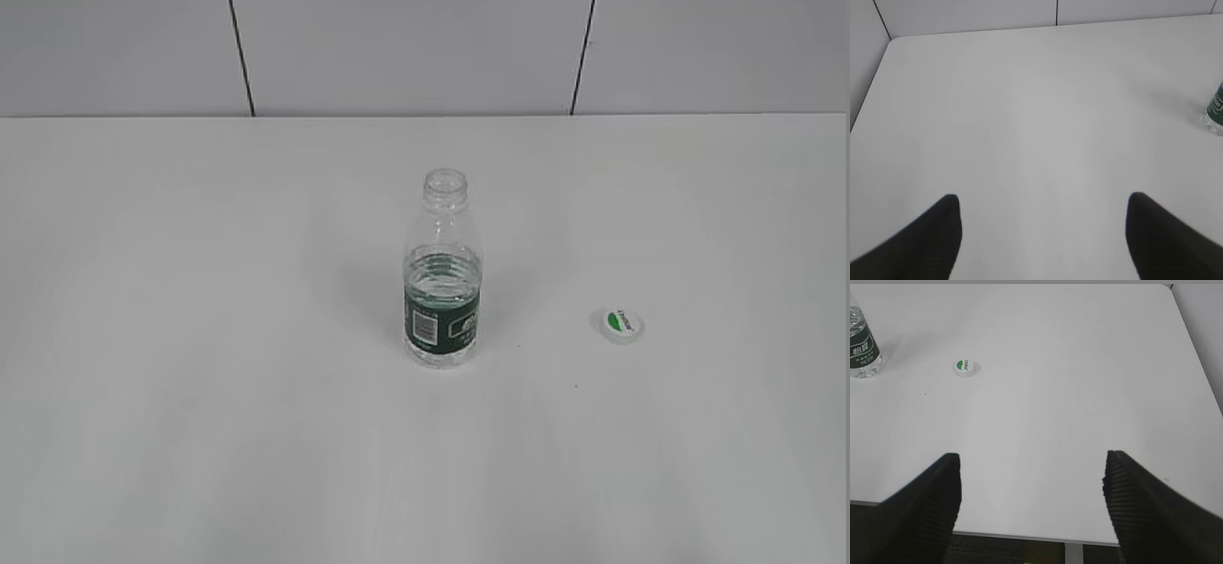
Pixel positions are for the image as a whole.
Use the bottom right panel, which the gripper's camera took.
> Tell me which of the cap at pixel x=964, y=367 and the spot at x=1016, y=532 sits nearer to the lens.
the spot at x=1016, y=532
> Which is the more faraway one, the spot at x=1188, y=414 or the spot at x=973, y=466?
the spot at x=1188, y=414
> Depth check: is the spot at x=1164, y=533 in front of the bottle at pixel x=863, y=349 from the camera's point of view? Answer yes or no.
yes
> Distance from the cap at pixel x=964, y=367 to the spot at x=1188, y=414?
around 0.370m
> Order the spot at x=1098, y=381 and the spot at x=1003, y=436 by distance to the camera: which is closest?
the spot at x=1003, y=436
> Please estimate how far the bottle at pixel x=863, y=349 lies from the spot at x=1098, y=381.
around 0.360m
